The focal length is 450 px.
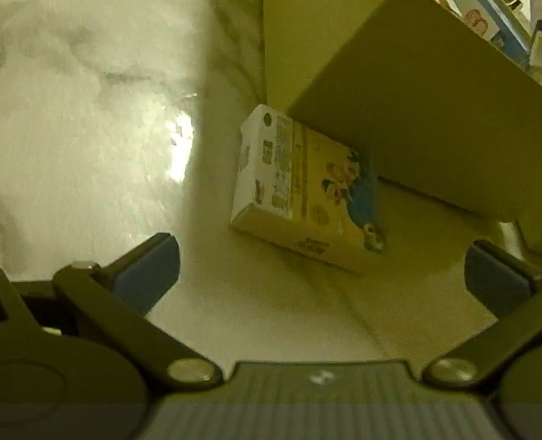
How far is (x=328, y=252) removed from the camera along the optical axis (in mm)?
200

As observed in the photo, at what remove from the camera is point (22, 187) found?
0.14 meters

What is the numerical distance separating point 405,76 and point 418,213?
10.7cm

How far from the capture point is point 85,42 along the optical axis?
19.3 cm

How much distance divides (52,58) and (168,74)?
6.2cm

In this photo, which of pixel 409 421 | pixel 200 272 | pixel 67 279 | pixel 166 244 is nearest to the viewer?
pixel 409 421

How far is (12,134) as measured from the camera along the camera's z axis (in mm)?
151

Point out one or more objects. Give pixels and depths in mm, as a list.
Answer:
- open cardboard box (415, 100): 209 mm
- marble table (18, 34): 171 mm

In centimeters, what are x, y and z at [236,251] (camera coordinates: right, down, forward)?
(-1.4, 1.3, 18.6)

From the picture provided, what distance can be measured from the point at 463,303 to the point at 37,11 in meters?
0.29

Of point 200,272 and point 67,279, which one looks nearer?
point 67,279

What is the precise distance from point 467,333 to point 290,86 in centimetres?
17.2

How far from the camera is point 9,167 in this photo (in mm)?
144

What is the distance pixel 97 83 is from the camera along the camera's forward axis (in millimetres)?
186

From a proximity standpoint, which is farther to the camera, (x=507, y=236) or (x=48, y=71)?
(x=507, y=236)

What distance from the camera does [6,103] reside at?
0.15 meters

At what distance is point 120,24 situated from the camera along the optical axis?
0.702ft

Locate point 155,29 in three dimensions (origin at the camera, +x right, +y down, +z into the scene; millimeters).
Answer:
(-67, -103, 228)
